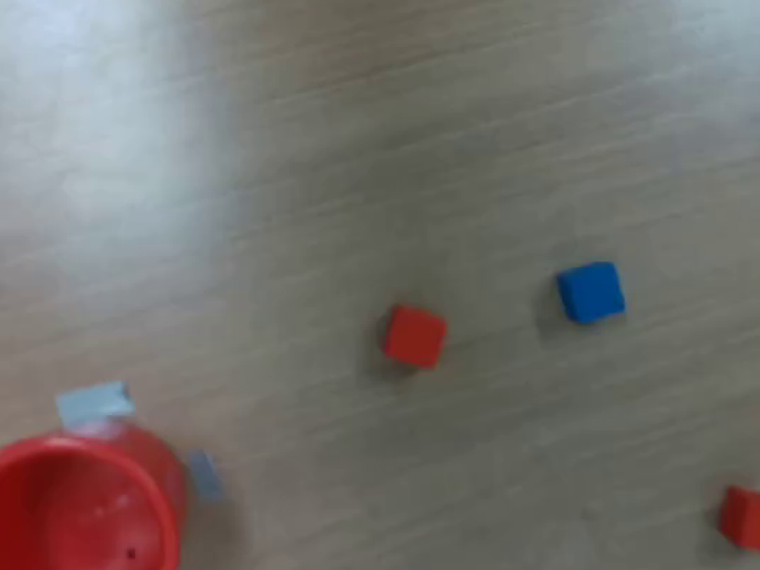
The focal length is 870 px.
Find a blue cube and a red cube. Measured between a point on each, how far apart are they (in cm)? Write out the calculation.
Blue cube: at (588, 287), depth ~ 43.6 cm
Red cube: at (756, 519), depth ~ 45.9 cm
Gap in the image plane ~ 15.1 cm
Depth gap = 45.9 - 43.6 = 2.3 cm
Total distance = sqrt(gap in the image plane**2 + depth gap**2) = sqrt(15.1**2 + 2.3**2) = 15.3 cm
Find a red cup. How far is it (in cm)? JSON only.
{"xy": [91, 505], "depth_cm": 43.1}
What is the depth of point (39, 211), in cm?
42.1
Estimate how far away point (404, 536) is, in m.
0.460
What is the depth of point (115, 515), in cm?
43.2
